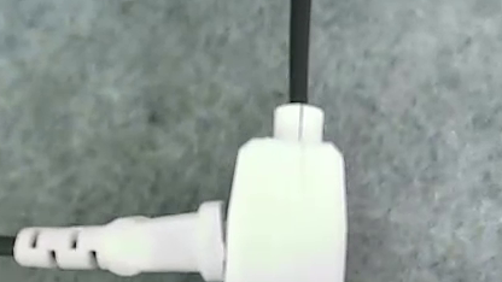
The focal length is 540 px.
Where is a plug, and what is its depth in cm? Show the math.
Position in the image: (140, 242)
Endpoints: (16, 241), (222, 241)
Apparent size = 222 − 16 = 206 px
Real size ≈ 3.6 cm
Depth = focal length × real size ÷ apparent size = 540 × 3.6 ÷ 206 = 9.4 cm
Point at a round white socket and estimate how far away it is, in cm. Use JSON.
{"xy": [285, 274], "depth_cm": 9.4}
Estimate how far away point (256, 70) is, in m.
0.11
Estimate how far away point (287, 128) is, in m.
0.10
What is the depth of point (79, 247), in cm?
9.5
